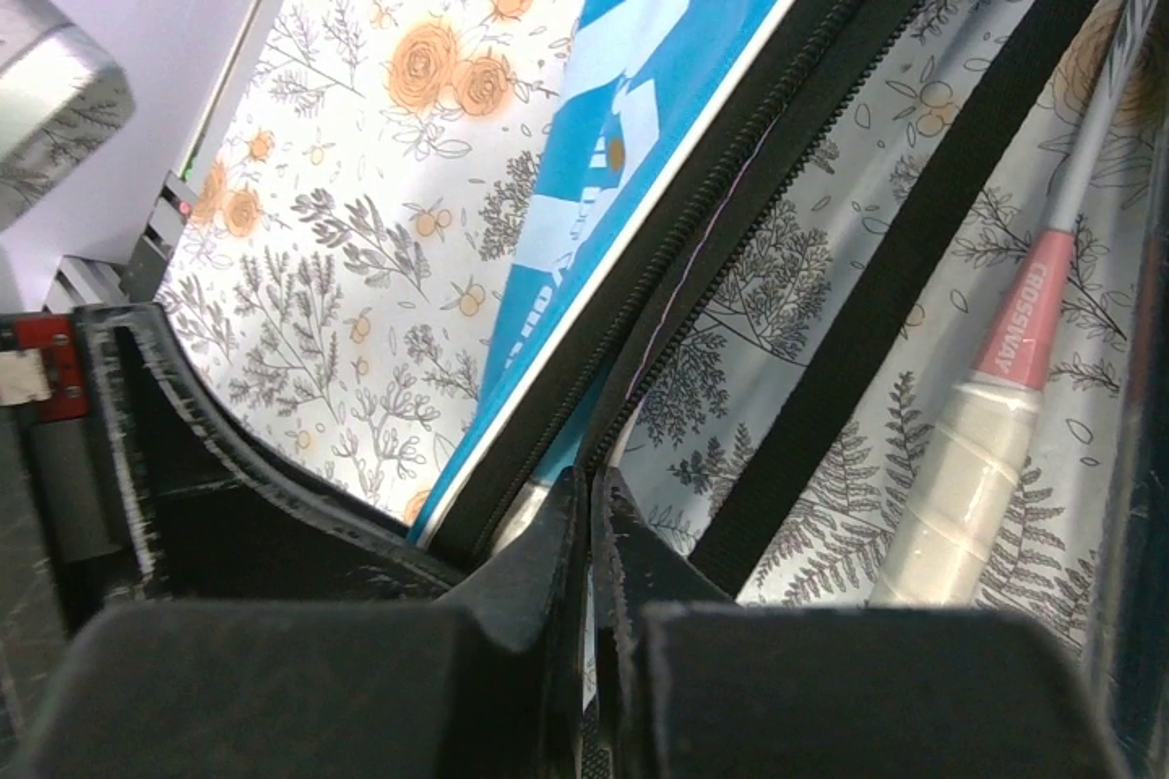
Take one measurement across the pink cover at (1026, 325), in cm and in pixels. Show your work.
Actual span ~ 4.4 cm
Opposite edges: (1009, 379), (1058, 230)
Span in the image = sqrt((1058 - 1009)**2 + (379 - 230)**2) = 157 px
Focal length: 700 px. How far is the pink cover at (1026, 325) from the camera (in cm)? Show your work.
Depth = focal length * actual span / span in the image = 700 * 4.4 / 157 = 19.6 cm
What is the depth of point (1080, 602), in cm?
20.4
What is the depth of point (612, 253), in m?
0.13
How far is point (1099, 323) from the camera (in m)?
0.20
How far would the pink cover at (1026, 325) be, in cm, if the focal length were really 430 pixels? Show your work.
Depth = focal length * actual span / span in the image = 430 * 4.4 / 157 = 12.1 cm
